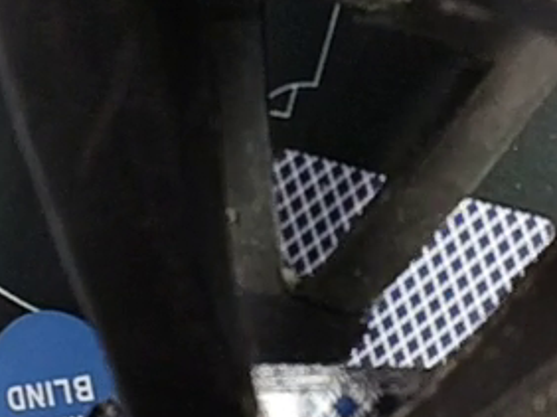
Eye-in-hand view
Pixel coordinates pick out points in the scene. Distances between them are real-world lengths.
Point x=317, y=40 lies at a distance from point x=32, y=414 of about 5 in.
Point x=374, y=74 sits 6 in from the camera.
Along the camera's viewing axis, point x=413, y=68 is 6 in out.
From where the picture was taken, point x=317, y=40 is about 6 in away.
